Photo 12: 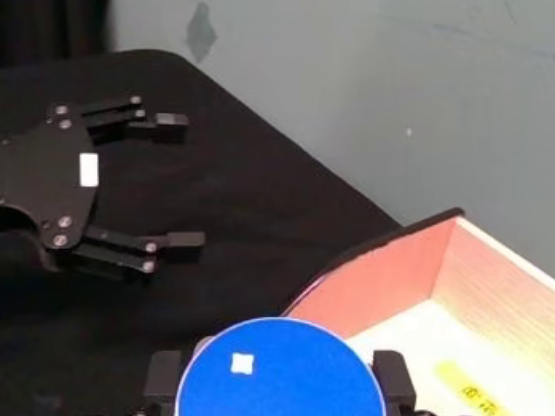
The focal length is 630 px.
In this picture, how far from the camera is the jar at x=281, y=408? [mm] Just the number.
141
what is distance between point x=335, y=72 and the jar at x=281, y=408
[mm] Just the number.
460
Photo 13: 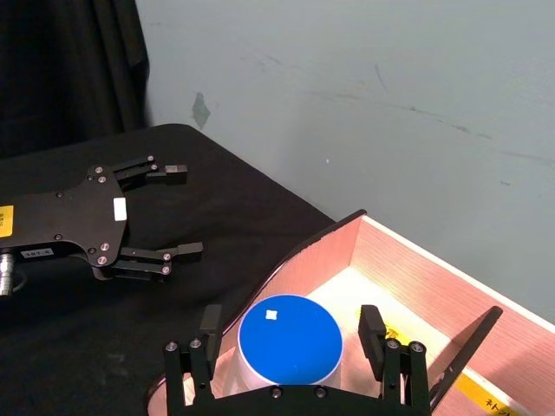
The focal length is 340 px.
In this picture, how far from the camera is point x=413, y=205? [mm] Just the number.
385
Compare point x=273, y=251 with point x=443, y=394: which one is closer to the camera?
point x=443, y=394
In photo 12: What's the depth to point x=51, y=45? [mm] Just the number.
891
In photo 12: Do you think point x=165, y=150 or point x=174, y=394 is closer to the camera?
point x=174, y=394
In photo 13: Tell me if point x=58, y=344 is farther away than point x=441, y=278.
yes
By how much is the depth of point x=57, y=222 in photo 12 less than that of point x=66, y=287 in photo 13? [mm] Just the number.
77
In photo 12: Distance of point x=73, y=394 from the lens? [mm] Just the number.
364
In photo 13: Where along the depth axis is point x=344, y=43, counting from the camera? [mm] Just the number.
381
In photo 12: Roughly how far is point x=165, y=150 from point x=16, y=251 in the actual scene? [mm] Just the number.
188
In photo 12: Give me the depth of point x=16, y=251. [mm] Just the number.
457
